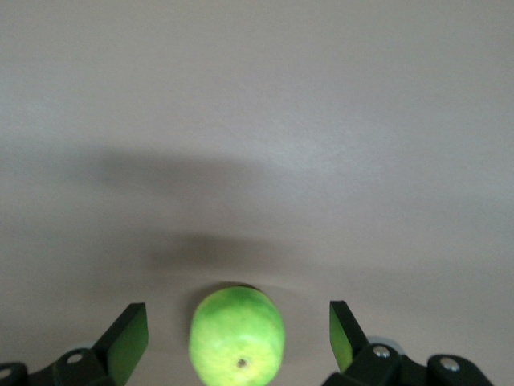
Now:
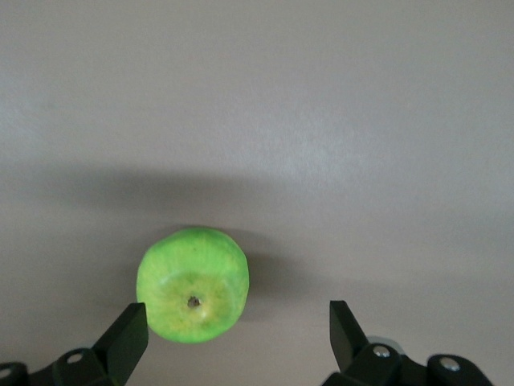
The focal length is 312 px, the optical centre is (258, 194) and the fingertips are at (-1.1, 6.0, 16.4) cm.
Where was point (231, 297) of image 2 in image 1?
[273, 359]
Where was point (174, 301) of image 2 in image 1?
[226, 363]
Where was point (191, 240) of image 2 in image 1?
[238, 309]
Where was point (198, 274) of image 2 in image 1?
[247, 341]
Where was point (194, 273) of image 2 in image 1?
[244, 340]
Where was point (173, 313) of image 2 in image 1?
[224, 373]
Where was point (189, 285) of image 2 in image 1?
[238, 350]
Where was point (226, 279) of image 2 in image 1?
[270, 344]
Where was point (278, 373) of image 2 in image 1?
out of view
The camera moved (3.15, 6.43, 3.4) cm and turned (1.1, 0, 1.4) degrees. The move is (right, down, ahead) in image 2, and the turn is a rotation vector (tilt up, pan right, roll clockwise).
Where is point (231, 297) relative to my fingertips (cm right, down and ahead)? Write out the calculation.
Match in image 1: (273, 359)
Lens distortion: small
Corrected for the turn = (273, 359) rotated by (-1.1, 0, -1.4) degrees = (277, 366)
Shift in y = 366 − 297 = 69 px
Pixels from centre = 366 − 194 = 172 px
Depth = (focal length × move down − pixels from centre × move ahead) / shift = (312 × 6.43 − 172 × 3.4) / 69 = (2006.16 − 584.8) / 69 = 1421.36 / 69 = 20.6 cm
Right of the camera = (x − centre x) × depth / focal length = (231 − 258) × 20.6 / 312 = -1.8 cm
Down from the camera = (y − centre y) × depth / focal length = (297 − 194) × 20.6 / 312 = 6.8 cm
From the fingertips = (right, down, depth) − fingertips = (-1.8, 6.8, 20.6) − (-1.1, 6.0, 16.4) = (-0.7, 0.8, 4.2) cm
Between the fingers? no
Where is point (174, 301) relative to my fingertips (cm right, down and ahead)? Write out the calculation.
Match in image 1: (226, 363)
Lens distortion: small
Corrected for the turn = (226, 363) rotated by (-1.1, 0, -1.4) degrees = (230, 372)
Shift in y = 372 − 301 = 71 px
Pixels from centre = 372 − 194 = 178 px
Depth = (focal length × move down − pixels from centre × move ahead) / shift = (312 × 6.43 − 178 × 3.4) / 71 = (2006.16 − 605.2) / 71 = 1400.96 / 71 = 19.7 cm
Right of the camera = (x − centre x) × depth / focal length = (174 − 258) × 19.7 / 312 = -5.3 cm
Down from the camera = (y − centre y) × depth / focal length = (301 − 194) × 19.7 / 312 = 6.8 cm
From the fingertips = (right, down, depth) − fingertips = (-5.3, 6.8, 19.7) − (-1.1, 6.0, 16.4) = (-4.2, 0.8, 3.3) cm
Between the fingers? no
